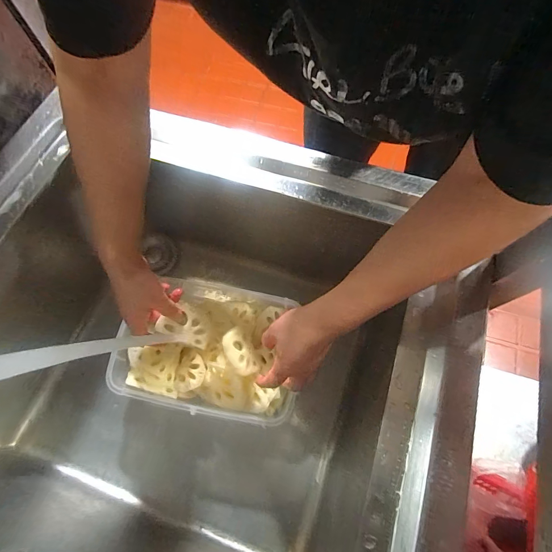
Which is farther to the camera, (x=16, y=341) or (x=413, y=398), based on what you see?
(x=16, y=341)

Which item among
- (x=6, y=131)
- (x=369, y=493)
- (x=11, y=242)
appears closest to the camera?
(x=369, y=493)

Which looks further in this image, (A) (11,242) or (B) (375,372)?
(B) (375,372)

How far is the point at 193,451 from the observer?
0.486 meters

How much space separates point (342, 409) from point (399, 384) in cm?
19.9

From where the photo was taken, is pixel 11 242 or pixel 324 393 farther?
pixel 324 393

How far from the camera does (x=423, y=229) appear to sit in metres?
0.273

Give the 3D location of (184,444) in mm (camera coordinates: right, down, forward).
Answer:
(-134, 247, 489)

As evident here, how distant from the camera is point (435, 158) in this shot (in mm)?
538

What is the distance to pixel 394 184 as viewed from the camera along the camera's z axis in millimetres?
395

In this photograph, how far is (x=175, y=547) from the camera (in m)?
0.423

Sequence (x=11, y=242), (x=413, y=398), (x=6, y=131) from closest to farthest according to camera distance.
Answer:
(x=413, y=398) < (x=11, y=242) < (x=6, y=131)

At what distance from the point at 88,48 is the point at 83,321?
396mm

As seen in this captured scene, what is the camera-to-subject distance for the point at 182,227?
637 mm

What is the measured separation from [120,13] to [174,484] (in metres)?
0.531

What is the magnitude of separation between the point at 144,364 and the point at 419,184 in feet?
1.432

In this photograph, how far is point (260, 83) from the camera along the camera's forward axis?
53.5cm

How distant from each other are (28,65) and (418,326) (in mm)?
597

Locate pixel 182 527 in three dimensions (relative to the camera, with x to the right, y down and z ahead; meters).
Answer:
(-0.122, 0.329, 0.437)

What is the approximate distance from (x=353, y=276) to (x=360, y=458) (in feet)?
0.882

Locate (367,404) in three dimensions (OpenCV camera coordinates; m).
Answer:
(0.130, 0.184, 0.478)

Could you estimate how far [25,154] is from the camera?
41.8 cm

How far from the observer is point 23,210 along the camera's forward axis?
395mm
